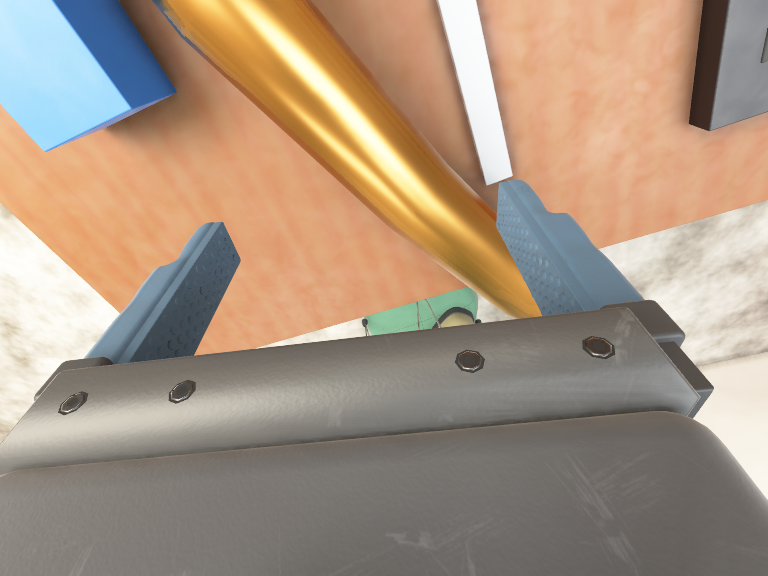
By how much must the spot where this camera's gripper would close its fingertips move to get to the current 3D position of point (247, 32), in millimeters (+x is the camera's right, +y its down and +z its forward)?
(-105, -188, 154)

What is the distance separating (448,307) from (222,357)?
153.4 centimetres

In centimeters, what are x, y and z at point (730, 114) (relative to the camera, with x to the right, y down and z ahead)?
(44.2, -22.1, 46.3)

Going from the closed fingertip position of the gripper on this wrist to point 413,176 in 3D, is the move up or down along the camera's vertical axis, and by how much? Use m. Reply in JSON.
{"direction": "up", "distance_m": 0.098}

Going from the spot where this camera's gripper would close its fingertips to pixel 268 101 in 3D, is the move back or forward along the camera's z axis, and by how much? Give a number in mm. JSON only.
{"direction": "forward", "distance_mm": 197}

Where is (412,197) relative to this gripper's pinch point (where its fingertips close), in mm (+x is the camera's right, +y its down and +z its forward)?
(42, -78, 269)

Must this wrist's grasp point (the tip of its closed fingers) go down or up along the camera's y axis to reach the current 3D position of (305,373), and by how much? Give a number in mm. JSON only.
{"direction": "down", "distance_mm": 42}

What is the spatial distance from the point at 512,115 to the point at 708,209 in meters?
0.373

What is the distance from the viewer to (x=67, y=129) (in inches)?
16.00

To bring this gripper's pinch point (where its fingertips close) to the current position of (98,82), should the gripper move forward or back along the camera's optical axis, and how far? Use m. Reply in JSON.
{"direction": "forward", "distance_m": 0.229}

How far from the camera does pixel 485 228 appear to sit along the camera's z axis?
1.575 ft

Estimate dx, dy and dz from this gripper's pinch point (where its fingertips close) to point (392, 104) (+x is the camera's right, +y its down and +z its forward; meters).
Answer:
(0.018, -0.170, 0.239)

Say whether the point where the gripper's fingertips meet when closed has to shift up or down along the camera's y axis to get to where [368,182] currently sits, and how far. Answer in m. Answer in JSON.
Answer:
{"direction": "up", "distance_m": 0.091}

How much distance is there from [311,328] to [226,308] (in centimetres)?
16.8

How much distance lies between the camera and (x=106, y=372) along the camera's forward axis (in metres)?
0.070

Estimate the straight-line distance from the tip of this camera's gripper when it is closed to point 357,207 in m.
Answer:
0.445

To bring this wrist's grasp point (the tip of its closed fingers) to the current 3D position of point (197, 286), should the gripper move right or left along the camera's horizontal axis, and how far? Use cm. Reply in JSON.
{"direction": "left", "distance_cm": 5.5}

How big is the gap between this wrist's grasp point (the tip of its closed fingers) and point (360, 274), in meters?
0.511

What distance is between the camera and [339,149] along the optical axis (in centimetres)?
37.7

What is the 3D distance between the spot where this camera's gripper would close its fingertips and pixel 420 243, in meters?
0.336
